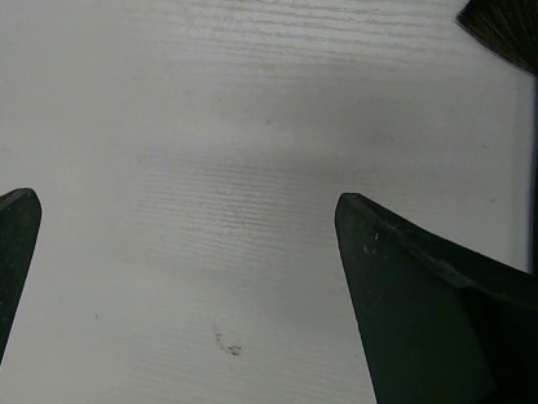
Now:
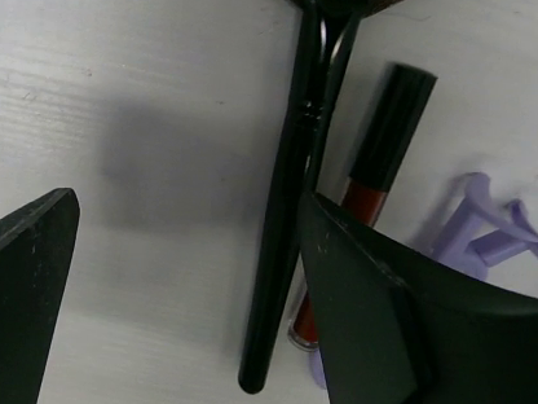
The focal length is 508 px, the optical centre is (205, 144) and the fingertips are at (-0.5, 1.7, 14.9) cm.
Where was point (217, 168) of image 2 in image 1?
[488, 193]
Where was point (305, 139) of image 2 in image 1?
out of view
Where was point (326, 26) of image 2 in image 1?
out of view
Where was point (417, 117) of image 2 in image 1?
out of view
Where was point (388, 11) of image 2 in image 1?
out of view
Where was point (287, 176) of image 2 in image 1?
out of view
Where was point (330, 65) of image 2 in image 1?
out of view
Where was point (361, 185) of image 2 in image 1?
out of view
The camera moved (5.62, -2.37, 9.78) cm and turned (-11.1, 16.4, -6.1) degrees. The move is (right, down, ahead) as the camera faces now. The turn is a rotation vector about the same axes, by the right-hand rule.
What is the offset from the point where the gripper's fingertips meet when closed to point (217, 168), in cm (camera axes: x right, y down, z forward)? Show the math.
In image 1: (488, 193)
Lens distortion: small
With the camera's turn undone = (488, 193) rotated by (11.1, -16.4, 6.1) degrees = (318, 113)
Shift in x = 318 - 217 = 101 px
Pixels from centre = 318 - 205 = 113 px
Depth = (focal length * move right - pixels from centre * move ahead) / shift = (508 * 5.62 - 113 * 9.78) / 101 = (2854.96 - 1105.14) / 101 = 1749.82 / 101 = 17.3 cm
Right of the camera = (x - centre x) * depth / focal length = (217 - 205) * 17.3 / 508 = 0.4 cm
Down from the camera = (y - centre y) * depth / focal length = (168 - 144) * 17.3 / 508 = 0.8 cm
From the fingertips = (right, down, depth) - fingertips = (0.4, 0.8, 17.3) - (-0.5, 1.7, 14.9) = (0.9, -0.9, 2.4) cm
Between the fingers? no
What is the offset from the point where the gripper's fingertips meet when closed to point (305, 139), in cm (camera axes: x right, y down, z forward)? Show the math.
In image 1: out of view, so can't triangulate
Depth by eye ~ 15.6 cm
Right of the camera = (x - centre x) * depth / focal length = (305 - 205) * 15.6 / 508 = 3.1 cm
Down from the camera = (y - centre y) * depth / focal length = (139 - 144) * 15.6 / 508 = -0.2 cm
From the fingertips = (right, down, depth) - fingertips = (3.1, -0.2, 15.6) - (-0.5, 1.7, 14.9) = (3.6, -1.9, 0.7) cm
Between the fingers? no
